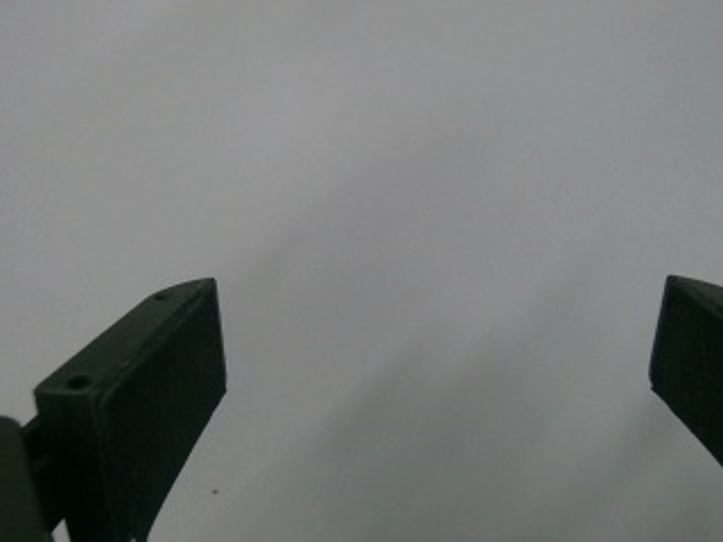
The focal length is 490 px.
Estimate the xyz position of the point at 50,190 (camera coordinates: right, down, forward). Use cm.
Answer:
(-13.4, -3.5, 21.7)

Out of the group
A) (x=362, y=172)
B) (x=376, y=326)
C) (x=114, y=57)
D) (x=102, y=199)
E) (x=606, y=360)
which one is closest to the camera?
(x=606, y=360)

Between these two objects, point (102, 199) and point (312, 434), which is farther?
point (102, 199)

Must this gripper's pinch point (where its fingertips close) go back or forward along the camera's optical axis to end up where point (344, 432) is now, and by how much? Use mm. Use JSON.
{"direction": "forward", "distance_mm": 24}

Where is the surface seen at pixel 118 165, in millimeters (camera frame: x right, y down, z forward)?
(-103, -45, 212)

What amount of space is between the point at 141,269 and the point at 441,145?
0.387 ft

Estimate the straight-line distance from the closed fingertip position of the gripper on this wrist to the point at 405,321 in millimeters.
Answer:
34

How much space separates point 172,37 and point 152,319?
21.2cm

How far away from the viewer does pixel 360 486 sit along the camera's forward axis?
0.130 m

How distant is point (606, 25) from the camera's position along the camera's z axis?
173 mm

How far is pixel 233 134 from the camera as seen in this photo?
0.201m

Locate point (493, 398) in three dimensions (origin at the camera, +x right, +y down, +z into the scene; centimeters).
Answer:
(3.6, 3.4, 13.0)

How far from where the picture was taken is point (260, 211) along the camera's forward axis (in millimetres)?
180

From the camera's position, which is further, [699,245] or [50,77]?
[50,77]

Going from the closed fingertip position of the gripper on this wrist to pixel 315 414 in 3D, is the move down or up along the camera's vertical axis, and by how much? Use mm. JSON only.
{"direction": "down", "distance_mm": 34}

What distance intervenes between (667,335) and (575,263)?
0.054m

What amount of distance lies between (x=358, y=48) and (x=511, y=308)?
0.424 feet

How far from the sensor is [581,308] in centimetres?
13.4

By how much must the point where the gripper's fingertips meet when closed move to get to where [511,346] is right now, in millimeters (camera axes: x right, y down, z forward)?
(27, 14, 22)

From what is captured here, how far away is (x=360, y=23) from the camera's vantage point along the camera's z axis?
209 mm

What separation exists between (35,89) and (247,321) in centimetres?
19.2

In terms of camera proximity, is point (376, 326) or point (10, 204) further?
point (10, 204)

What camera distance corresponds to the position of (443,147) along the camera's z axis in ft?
0.557

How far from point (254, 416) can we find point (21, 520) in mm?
99

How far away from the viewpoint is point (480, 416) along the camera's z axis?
129 millimetres

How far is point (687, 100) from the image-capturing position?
152 mm

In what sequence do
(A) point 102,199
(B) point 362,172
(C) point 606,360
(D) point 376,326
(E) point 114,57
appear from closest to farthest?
(C) point 606,360
(D) point 376,326
(B) point 362,172
(A) point 102,199
(E) point 114,57
